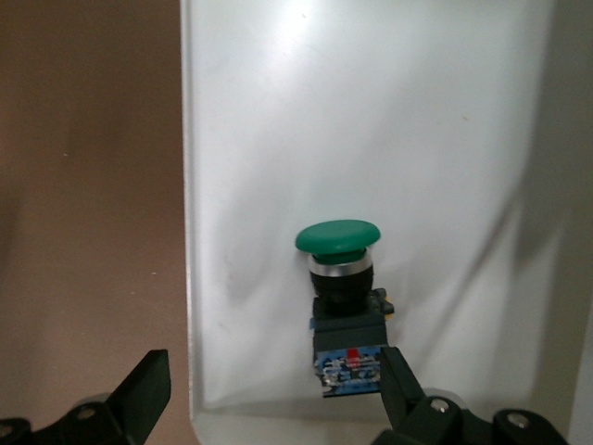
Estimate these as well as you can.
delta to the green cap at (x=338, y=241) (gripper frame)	right by 28 mm, then up by 53 mm, then back by 2 mm
